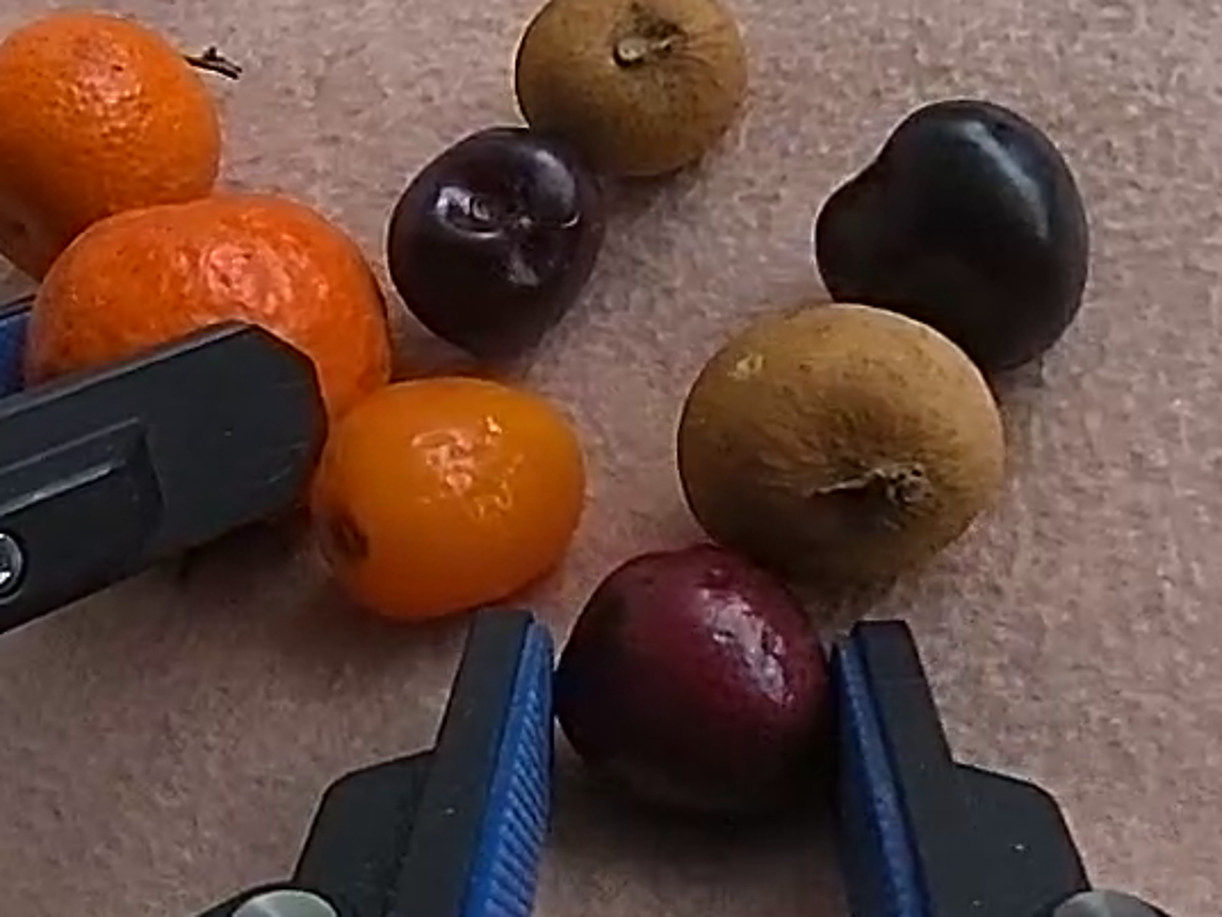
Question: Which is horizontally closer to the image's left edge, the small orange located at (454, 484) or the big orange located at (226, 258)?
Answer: The big orange.

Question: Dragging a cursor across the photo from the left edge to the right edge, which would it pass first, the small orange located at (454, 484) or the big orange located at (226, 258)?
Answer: The big orange.

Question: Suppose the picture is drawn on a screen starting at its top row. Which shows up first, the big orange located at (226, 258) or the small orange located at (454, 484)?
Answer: The big orange.

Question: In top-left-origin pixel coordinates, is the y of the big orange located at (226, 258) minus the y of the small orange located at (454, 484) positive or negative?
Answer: Negative.

